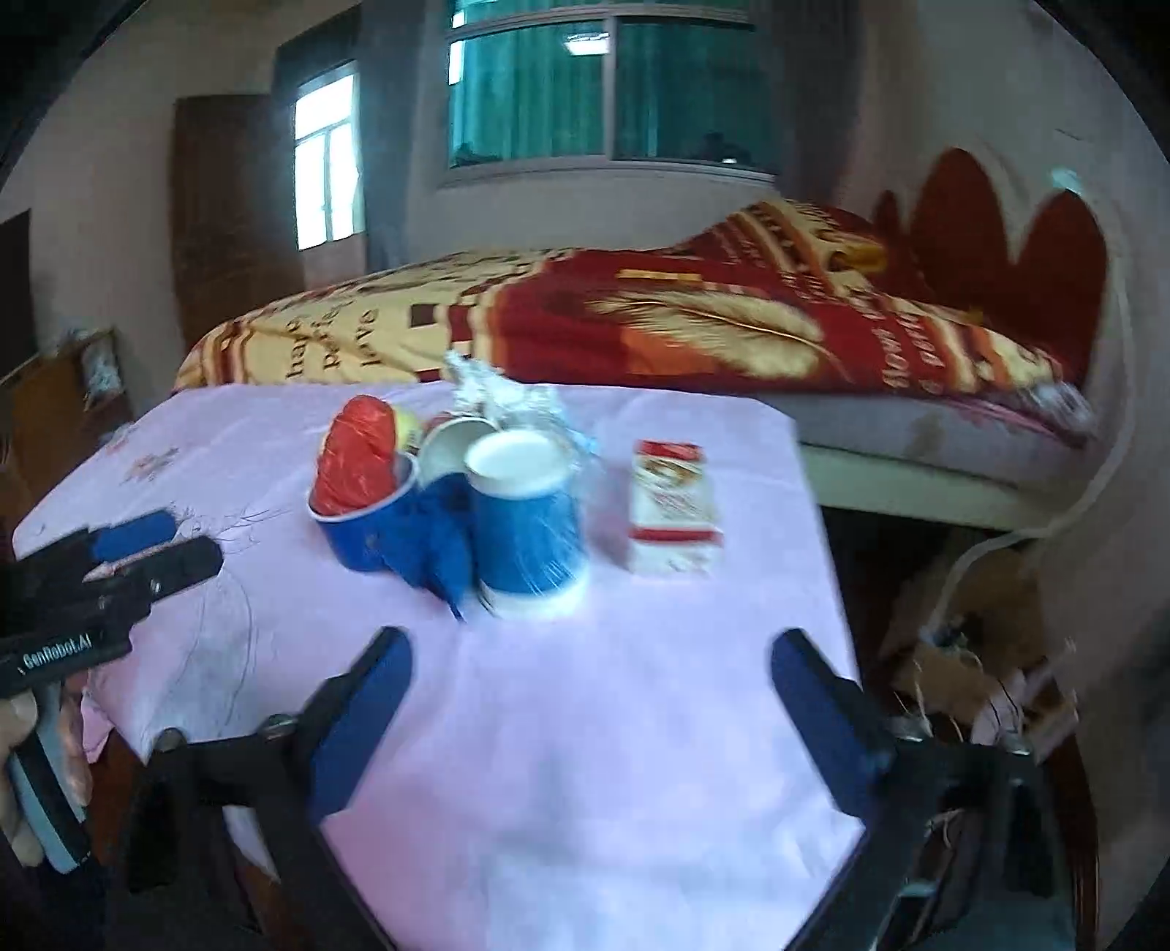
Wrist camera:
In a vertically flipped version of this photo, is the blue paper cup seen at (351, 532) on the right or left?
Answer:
Left
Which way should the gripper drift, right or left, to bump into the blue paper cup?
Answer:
Left
